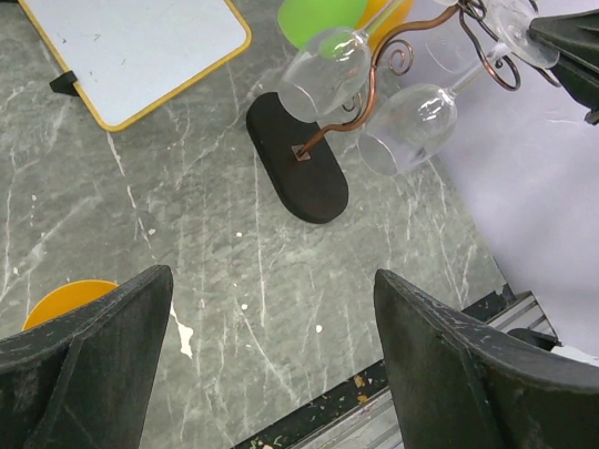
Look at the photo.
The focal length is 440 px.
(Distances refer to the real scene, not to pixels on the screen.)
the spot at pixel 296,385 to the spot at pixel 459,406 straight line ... 46.1 centimetres.
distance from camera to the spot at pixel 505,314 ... 76.8 centimetres.
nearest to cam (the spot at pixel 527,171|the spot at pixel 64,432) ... The spot at pixel 64,432.
